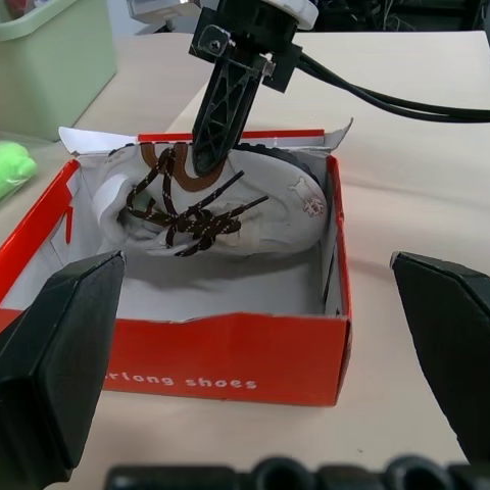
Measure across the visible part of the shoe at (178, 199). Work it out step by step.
Actual span ≈ 15.2 cm
Edge pixels: (94, 199), (325, 199)
Span in pixels = 325 - 94 = 231 px
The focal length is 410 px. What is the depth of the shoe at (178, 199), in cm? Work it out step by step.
Depth = focal length * actual span / span in pixels = 410 * 15.2 / 231 = 27.0 cm
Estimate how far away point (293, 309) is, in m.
0.257
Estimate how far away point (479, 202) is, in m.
0.325
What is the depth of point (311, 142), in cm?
31.1
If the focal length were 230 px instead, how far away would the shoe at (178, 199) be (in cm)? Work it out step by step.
Depth = focal length * actual span / span in pixels = 230 * 15.2 / 231 = 15.1 cm
